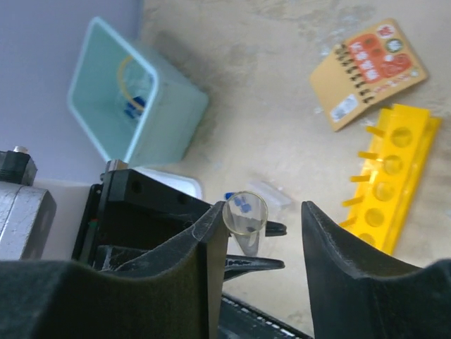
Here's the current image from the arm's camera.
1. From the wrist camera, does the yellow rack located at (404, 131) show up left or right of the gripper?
Right.
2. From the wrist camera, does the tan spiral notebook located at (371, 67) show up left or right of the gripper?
Right.
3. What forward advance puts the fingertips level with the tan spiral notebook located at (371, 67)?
29.3 centimeters.
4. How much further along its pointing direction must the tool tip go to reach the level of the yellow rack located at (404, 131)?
16.7 centimeters.
